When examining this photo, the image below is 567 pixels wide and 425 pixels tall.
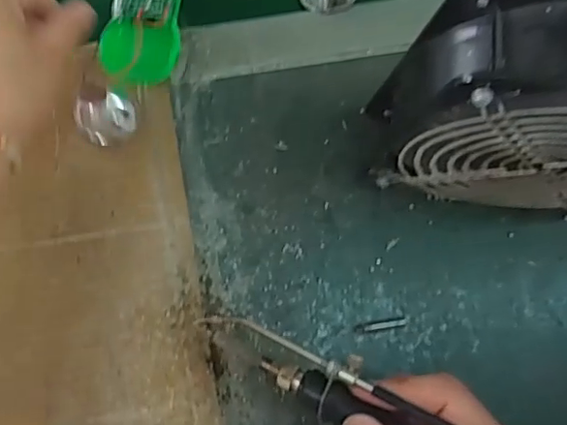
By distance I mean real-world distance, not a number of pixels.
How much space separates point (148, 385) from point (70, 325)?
5.9 cm

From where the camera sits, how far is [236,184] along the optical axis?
35.8cm

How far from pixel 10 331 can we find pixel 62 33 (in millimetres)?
177

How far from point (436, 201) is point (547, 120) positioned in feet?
0.408

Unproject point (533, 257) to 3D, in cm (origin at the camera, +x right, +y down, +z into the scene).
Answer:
(14.9, 2.6, 37.6)

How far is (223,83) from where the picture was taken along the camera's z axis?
0.370 metres

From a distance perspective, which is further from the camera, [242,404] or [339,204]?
[339,204]

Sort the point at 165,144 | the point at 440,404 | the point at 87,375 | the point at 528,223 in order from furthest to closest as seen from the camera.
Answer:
the point at 528,223
the point at 165,144
the point at 87,375
the point at 440,404

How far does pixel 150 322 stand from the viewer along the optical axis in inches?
12.74

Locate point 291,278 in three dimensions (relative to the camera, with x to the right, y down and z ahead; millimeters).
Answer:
(1, 40, 352)

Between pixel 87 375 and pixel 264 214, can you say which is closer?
pixel 87 375

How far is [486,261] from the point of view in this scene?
14.71 inches

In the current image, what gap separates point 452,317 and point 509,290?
39 millimetres

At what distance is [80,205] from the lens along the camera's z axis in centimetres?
33.2

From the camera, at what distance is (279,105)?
1.225 feet

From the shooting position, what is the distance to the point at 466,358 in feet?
1.181

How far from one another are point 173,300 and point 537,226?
0.770 feet

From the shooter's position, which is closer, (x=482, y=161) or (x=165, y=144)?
(x=482, y=161)

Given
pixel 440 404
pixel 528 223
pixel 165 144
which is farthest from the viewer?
pixel 528 223

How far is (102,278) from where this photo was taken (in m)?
0.324

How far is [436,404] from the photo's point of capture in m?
0.268

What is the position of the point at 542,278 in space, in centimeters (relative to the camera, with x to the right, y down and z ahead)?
(15.3, 3.9, 37.5)

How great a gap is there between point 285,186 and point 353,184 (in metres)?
0.044
